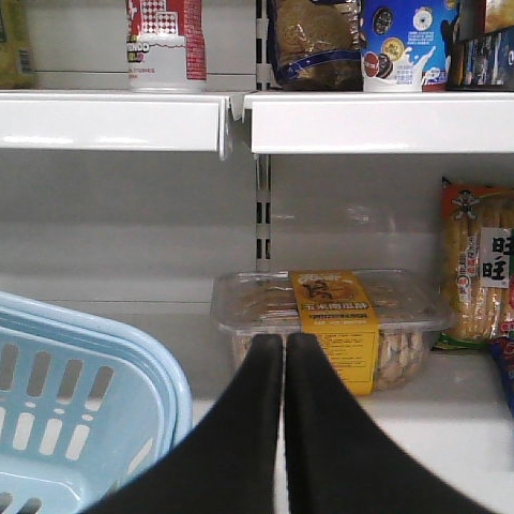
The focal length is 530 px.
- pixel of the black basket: Not found
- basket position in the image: (49,395)
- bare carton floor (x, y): Can't see any bare carton floor
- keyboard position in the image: No keyboard in this image
